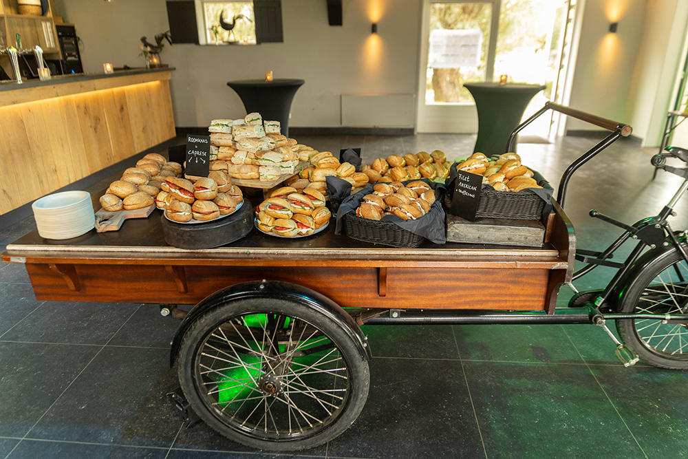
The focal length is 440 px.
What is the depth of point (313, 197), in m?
1.765
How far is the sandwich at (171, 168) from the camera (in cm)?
223.4
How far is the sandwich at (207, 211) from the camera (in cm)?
154.3
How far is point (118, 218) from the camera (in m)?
1.779
